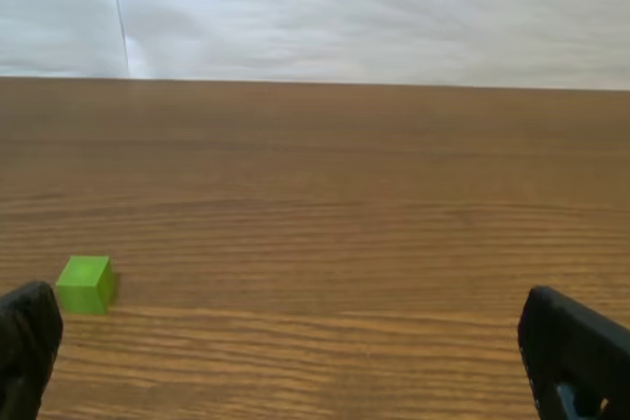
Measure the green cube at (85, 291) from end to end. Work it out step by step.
True size ≈ 3.7 cm
Edges: (85, 256), (85, 312)
Size in pixels = 312 − 256 = 56 px
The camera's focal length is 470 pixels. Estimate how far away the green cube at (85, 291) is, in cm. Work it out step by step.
Distance from the camera = focal length × true size / size in pixels = 470 × 3.7 / 56 = 31.1 cm
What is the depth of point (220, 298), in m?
0.326
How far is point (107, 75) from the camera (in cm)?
64.9
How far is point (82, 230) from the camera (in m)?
0.382
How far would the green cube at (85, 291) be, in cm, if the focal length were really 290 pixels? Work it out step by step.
Distance from the camera = focal length × true size / size in pixels = 290 × 3.7 / 56 = 19.2 cm
